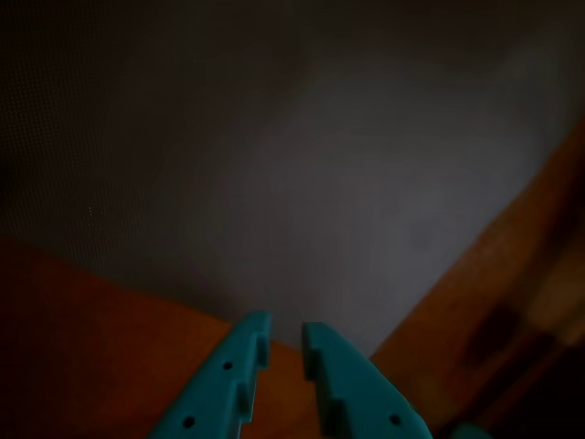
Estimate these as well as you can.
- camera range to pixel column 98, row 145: 140 mm
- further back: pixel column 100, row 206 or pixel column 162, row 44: Pixel column 100, row 206
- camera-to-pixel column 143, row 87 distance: 134 mm
